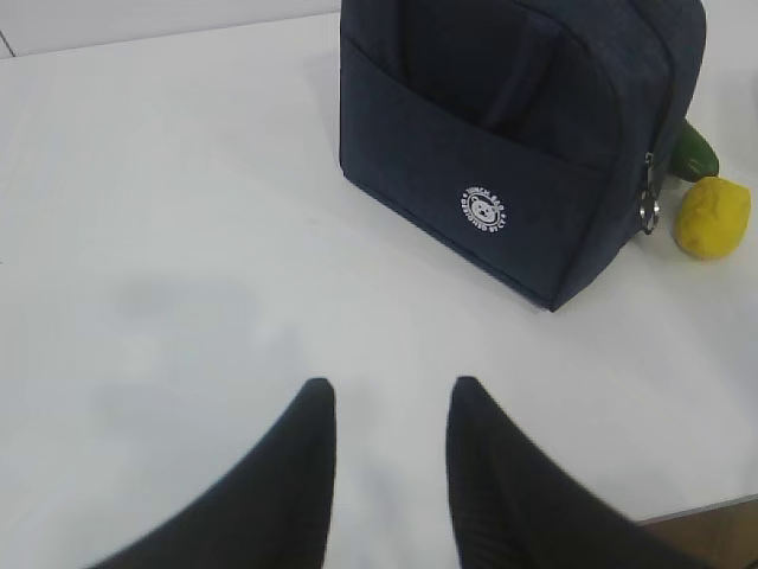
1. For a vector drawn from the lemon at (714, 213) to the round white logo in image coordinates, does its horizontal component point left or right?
Left
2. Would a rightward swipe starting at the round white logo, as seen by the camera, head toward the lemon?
Yes
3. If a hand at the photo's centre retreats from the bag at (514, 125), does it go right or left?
Left
